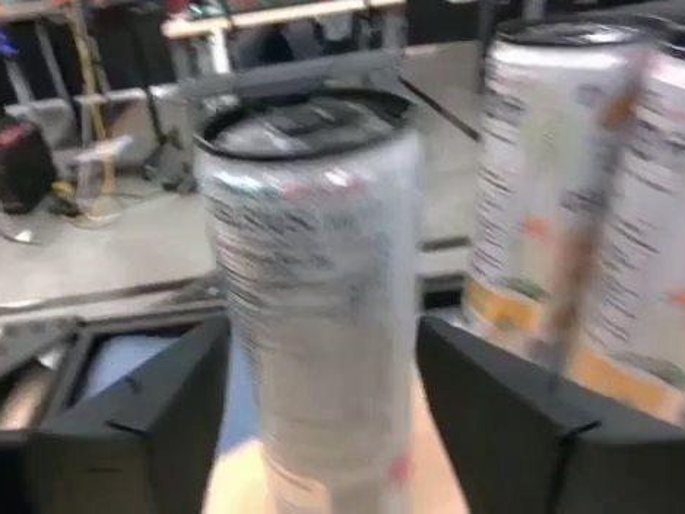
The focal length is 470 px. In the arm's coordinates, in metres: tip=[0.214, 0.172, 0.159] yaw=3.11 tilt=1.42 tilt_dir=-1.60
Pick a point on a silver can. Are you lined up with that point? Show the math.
Silver can: at (310, 281)
Spot straight below the gripper: (322, 337)
Error right in the picture ≈ -0.003 m
Error up in the picture ≈ 0.000 m
Picture right, in the arm's axes = (cos(yaw), sin(yaw)) = (cos(3.11), sin(3.11)) = (-1.000, 0.032)
Picture up, in the arm's axes = (-sin(yaw), cos(yaw)) = (-0.032, -1.000)
Move = error right × picture right + error up × picture up = -0.003 × (-1.000, 0.032) + 0.000 × (-0.032, -1.000) = (0.003, 0.000) m
Target = tip + move = (0.214, 0.172) + (0.003, 0.000) = (0.217, 0.172) m
Distance to move = √(0.003² + 0.000²) = 0.003 m
Lined up (within 0.02 m)? 0.003 < 0.02, so yes
